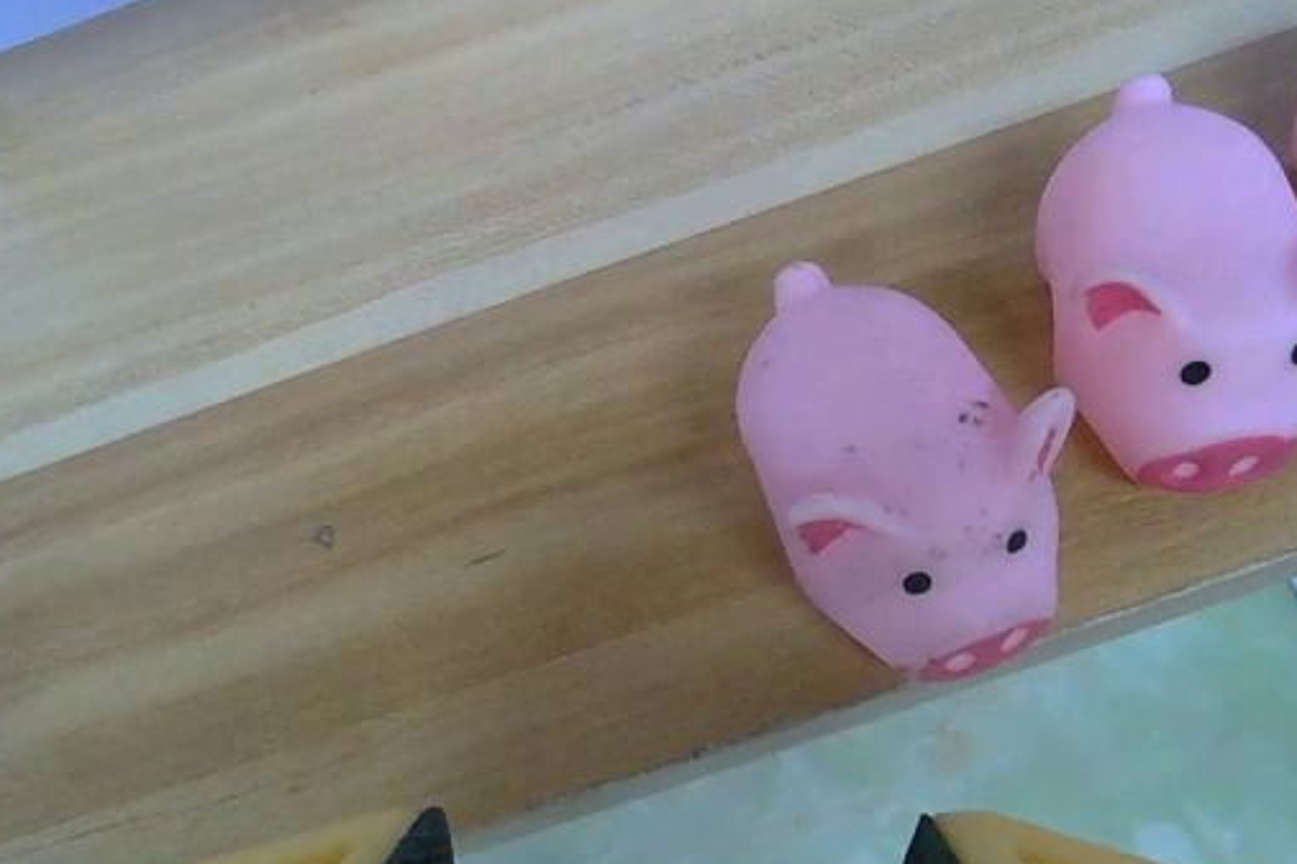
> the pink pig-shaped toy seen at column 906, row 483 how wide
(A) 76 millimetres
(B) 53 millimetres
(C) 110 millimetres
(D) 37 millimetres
(D)
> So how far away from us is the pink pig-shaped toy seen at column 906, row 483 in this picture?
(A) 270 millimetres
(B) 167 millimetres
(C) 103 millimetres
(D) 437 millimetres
(C)
